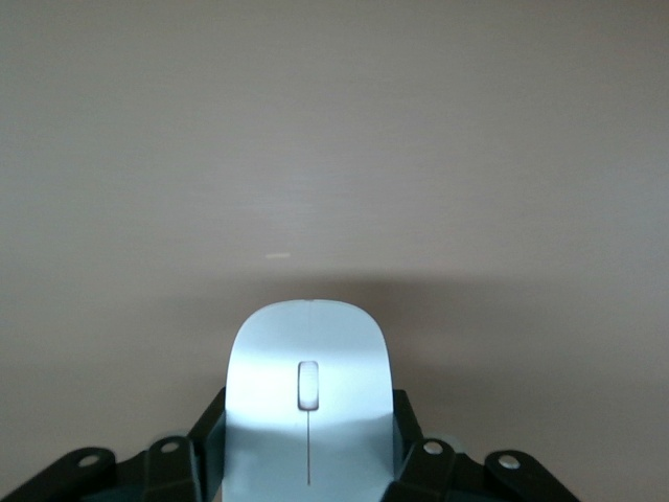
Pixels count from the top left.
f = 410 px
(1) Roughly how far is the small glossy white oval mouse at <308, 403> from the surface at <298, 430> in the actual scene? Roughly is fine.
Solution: 1 centimetre
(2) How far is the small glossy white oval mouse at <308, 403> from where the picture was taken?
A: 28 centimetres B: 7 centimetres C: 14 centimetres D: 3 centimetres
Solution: C
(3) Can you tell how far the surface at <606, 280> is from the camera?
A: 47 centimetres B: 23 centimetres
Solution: B
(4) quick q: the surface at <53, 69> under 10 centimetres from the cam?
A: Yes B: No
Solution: B
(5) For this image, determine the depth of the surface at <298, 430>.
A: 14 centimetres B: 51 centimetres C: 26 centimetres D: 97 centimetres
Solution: A
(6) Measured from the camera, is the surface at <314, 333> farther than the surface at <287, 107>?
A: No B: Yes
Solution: A
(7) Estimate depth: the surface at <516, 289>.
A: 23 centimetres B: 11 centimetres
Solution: A
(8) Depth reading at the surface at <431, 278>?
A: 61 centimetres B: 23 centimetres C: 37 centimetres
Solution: B
